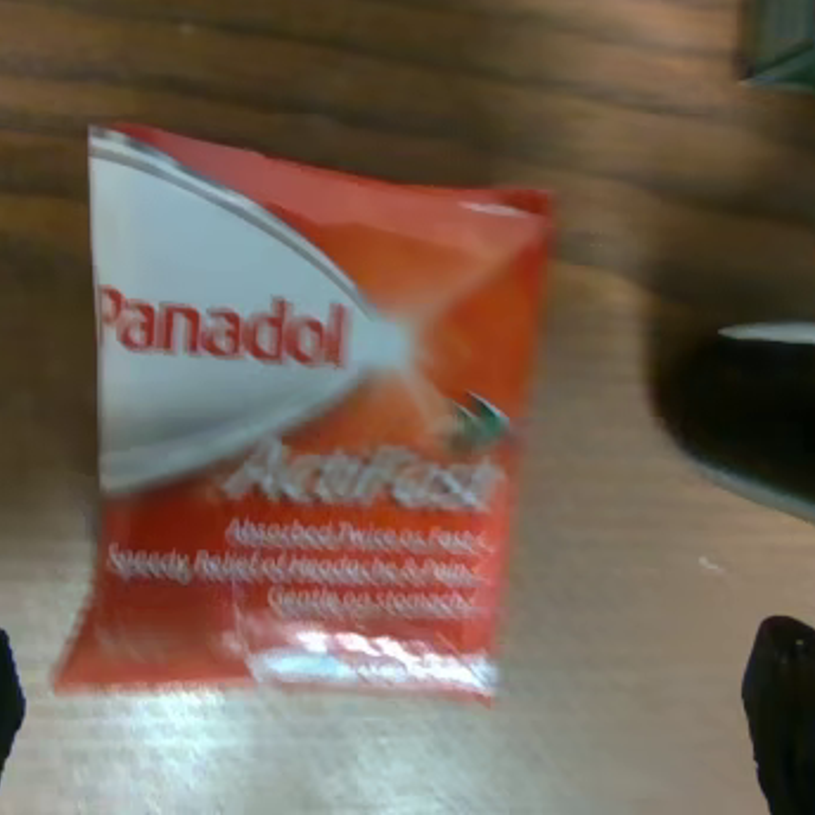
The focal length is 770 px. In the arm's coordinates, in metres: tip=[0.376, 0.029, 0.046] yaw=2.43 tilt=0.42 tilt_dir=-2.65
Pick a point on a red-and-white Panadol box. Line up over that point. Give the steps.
Red-and-white Panadol box: at (318, 302)
Going straight down, the gripper lands at: (337, 611)
Gap right in the picture ≈ -0.003 m
Gap up in the picture ≈ 0.045 m
Picture right, in the arm's axes = (cos(yaw), sin(yaw)) = (cos(2.43), sin(2.43)) = (-0.757, 0.653)
Picture up, in the arm's axes = (-sin(yaw), cos(yaw)) = (-0.653, -0.757)
Move = gap right × picture right + gap up × picture up = -0.003 × (-0.757, 0.653) + 0.045 × (-0.653, -0.757) = (-0.027, -0.036) m
New position = tip + move = (0.376, 0.029) + (-0.027, -0.036) = (0.349, -0.007) m
Distance to move = √((-0.027)² + (-0.036)²) = 0.045 m
Lined up before the move (within 0.02 m)? 0.045 ≥ 0.02, so no
